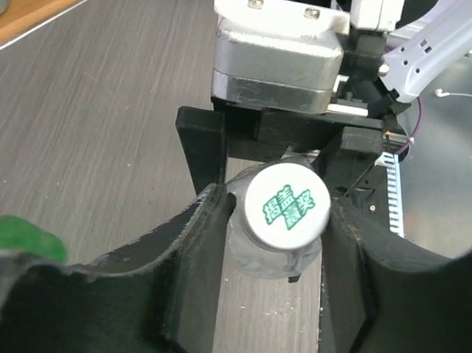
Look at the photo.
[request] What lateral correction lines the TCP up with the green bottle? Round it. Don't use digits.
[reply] left by twenty-four centimetres
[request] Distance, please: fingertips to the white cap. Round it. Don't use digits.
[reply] three centimetres
